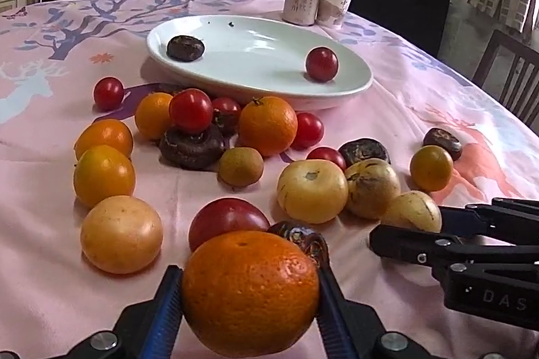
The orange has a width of 0.044 m.
